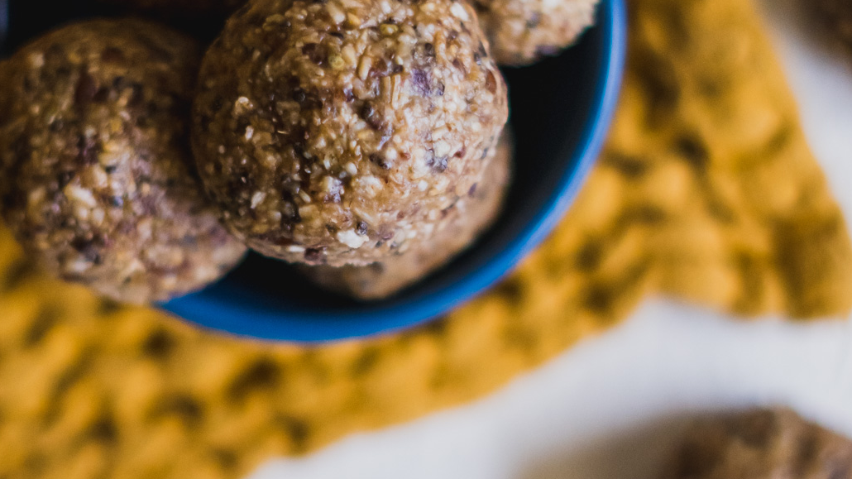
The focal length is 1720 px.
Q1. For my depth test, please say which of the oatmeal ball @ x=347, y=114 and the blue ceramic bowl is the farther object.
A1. blue ceramic bowl

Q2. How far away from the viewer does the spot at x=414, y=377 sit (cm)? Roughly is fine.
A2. 30

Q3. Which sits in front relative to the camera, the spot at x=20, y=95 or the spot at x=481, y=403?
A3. spot at x=20, y=95

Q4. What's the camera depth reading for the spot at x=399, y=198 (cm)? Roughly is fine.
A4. 21

